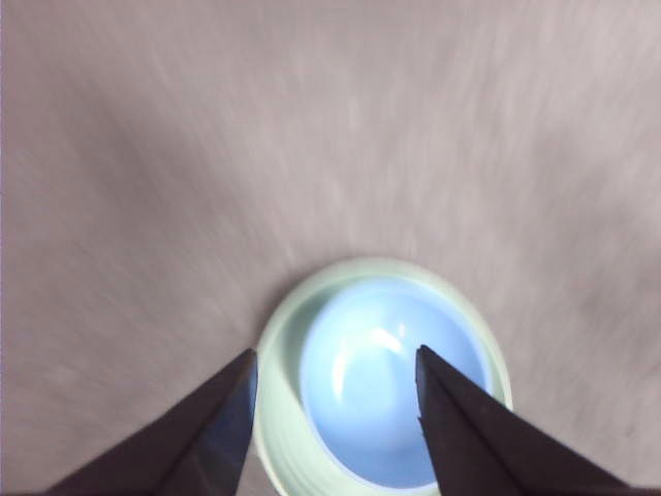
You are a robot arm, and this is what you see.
- Vertical direction from the gripper axis to the bowl at (x=387, y=383) in wrist view: Down.
- move to the plate at (x=280, y=362) in tool frame: Left by 45 mm; down by 133 mm; forward by 196 mm.
- fingertips to the bowl at (x=387, y=383) along approach axis: 206 mm.
- side shift to align with the bowl at (x=387, y=383): Right by 38 mm.
